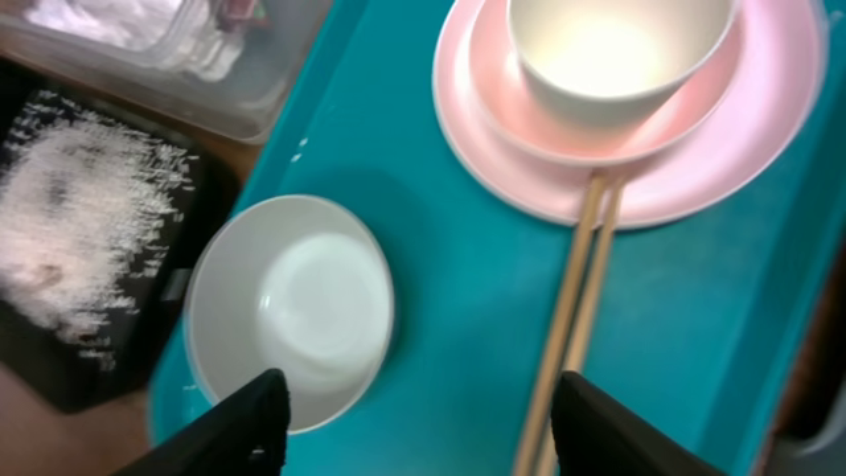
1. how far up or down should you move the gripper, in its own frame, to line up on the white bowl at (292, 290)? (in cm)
Shift 7.1 cm down.
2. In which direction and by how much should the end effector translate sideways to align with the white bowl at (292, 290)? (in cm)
8.0 cm to the left, roughly.
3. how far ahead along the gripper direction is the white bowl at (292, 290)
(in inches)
6.2 in from the fingertips.
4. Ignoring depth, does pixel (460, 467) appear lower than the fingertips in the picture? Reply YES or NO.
YES.
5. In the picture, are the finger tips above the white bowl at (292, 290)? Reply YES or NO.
NO.
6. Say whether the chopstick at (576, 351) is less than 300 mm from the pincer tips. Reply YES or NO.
YES
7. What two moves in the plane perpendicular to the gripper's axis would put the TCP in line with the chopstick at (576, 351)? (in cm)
Go 7.4 cm to the right and 6.2 cm down.
